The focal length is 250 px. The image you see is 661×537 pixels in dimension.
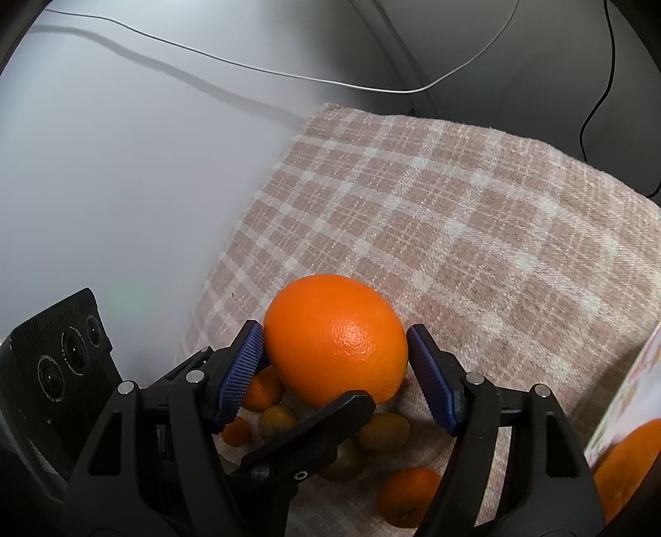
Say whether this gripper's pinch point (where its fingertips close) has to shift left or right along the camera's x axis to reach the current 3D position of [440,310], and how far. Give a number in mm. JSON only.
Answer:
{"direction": "right", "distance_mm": 58}

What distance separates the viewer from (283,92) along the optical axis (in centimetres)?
23.6

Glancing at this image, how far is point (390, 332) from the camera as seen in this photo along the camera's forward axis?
0.328ft

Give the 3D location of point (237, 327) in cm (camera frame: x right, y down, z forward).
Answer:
(-8.4, 5.9, 21.1)

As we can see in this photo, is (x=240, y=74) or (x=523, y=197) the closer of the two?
(x=523, y=197)

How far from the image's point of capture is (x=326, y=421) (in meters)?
0.07

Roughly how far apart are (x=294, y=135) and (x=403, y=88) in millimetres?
217

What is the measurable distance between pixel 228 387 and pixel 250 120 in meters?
0.26

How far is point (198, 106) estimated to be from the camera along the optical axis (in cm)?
18.9

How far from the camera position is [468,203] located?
0.14m

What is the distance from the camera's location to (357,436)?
0.11m

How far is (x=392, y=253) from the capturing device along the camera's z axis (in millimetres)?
157

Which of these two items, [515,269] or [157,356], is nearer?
[515,269]

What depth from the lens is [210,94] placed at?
0.622 ft

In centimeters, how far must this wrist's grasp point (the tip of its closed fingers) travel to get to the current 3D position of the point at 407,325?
4.2

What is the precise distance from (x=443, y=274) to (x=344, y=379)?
0.08 metres

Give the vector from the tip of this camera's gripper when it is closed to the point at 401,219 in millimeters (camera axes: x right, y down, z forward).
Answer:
(44, -64, 32)

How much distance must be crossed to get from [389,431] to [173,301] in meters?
0.27

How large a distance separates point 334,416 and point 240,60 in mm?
295

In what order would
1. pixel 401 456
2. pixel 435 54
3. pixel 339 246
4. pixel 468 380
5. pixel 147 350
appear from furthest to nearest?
pixel 147 350, pixel 435 54, pixel 339 246, pixel 401 456, pixel 468 380

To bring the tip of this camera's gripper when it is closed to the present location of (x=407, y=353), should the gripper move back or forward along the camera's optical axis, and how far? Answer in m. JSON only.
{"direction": "back", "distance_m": 0.023}

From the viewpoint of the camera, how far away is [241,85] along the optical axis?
0.669ft

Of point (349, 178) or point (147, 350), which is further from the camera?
point (147, 350)

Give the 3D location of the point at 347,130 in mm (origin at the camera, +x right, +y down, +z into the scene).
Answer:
(15, -127, 225)

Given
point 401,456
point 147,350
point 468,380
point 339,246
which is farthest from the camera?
point 147,350

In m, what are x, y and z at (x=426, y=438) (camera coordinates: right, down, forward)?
(0.050, 0.094, 0.105)

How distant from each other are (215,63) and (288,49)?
0.09 metres
